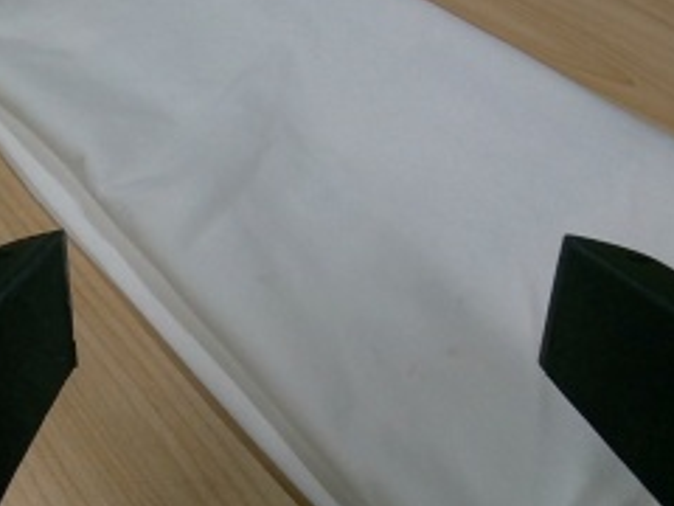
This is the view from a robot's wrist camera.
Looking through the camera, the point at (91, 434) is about 16.6 centimeters away.
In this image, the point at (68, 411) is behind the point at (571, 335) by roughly 6.8 centimeters.
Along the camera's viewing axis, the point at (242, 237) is 20.5 centimeters out.
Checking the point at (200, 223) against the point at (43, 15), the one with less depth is the point at (200, 223).
